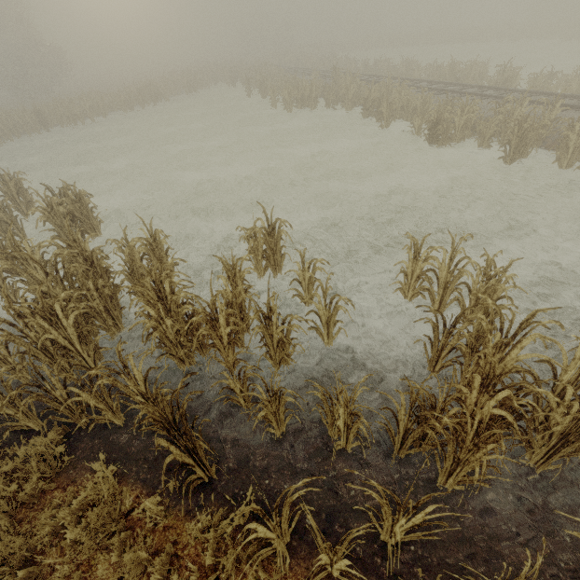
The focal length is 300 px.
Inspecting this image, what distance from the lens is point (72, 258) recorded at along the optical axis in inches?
255

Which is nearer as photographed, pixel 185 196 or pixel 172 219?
pixel 172 219

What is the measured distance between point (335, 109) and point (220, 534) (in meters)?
22.8

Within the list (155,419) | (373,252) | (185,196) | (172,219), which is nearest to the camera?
(155,419)

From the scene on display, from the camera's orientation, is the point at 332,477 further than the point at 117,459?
No

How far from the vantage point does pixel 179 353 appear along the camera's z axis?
5046mm

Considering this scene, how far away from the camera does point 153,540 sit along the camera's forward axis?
3.48 m

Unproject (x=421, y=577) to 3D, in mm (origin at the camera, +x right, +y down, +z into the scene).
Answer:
(1347, 2960, 3065)

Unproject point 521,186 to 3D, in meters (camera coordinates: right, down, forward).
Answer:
(7.48, -3.33, 9.73)

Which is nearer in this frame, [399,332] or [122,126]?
[399,332]

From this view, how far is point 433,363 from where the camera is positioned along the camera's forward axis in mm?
4655

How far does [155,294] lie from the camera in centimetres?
472

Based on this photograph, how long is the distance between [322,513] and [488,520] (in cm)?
186

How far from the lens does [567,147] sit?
9.37 m

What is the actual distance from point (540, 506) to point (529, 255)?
18.1 feet

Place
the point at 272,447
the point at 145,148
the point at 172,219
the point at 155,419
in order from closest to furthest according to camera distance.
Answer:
the point at 155,419 → the point at 272,447 → the point at 172,219 → the point at 145,148

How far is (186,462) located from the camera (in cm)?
330

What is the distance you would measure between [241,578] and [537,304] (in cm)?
655

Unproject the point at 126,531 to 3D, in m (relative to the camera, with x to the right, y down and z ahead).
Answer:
(-1.98, 2.91, 3.57)

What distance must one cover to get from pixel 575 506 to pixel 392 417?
2.09 metres

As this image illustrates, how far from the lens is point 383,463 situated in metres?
3.90
